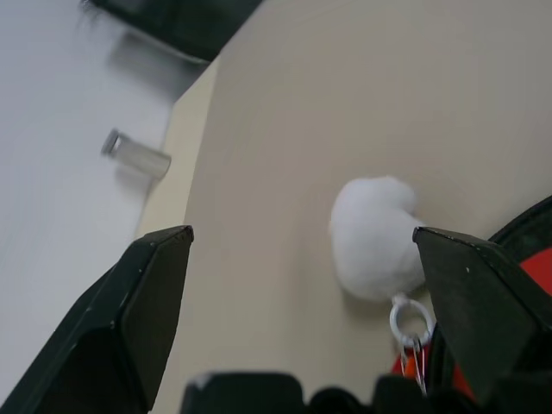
### From where this photo was taken, how far away is the spot at pixel column 97, row 305?
The spot at pixel column 97, row 305 sits about 6.0 cm away.

### Find the depth of the spot at pixel column 510, row 324.
It's roughly 6.4 cm from the lens.

### From the camera's point of view, which is nearer: the spot at pixel column 479, row 272 or the spot at pixel column 411, row 287?
The nearer one is the spot at pixel column 479, row 272.

### Which is closer to the camera if you compare the spot at pixel column 142, row 387 and the spot at pixel column 157, row 129?
The nearer one is the spot at pixel column 142, row 387.

### How far away does the spot at pixel column 128, row 41 sit from the point where this was shot?
Roughly 81.1 cm from the viewpoint.

### How far is it from the spot at pixel column 479, row 272 over to the spot at pixel column 142, row 387?
Approximately 7.3 cm.

